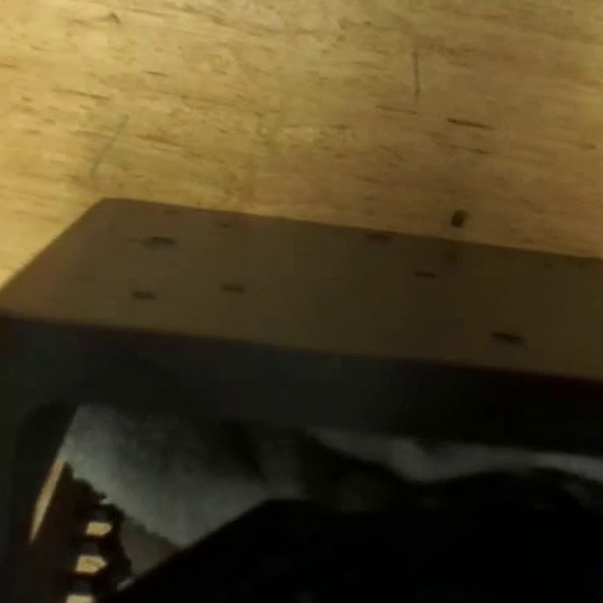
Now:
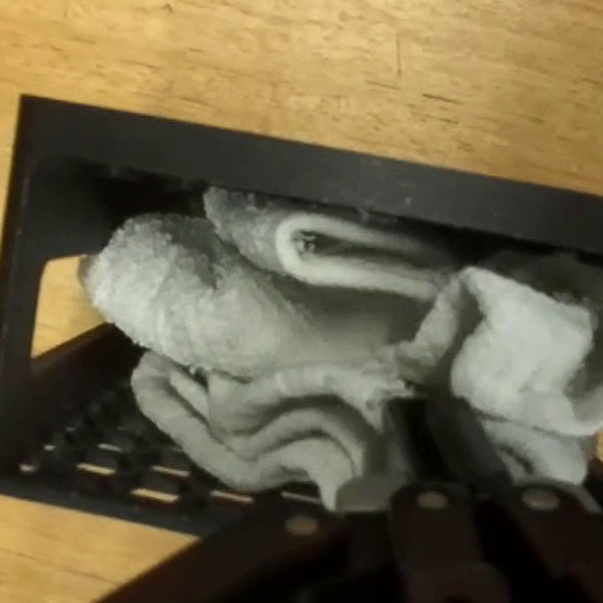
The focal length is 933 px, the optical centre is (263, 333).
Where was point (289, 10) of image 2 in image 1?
[274, 17]
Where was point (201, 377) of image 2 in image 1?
hidden
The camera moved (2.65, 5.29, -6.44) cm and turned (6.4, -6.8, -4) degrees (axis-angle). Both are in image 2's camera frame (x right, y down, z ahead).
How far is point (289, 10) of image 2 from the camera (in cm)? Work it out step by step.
In image 1: (274, 17)
Lens distortion: small
With the camera's turn undone = (274, 17) rotated by (-6.4, 6.8, 4) degrees = (401, 132)
Shift in y = 132 - 10 = 122 px
Pixels from centre = 132 - 333 = -201 px
Depth = (focal length * move down - pixels from centre * move ahead) / shift = (933 * 5.29 - (-201) * (-6.44)) / 122 = (4935.57 - 1294.44) / 122 = 3641.13 / 122 = 29.8 cm
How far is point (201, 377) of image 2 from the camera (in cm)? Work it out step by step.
In image 1: hidden, so can't triangulate
Estimated depth: about 23.1 cm
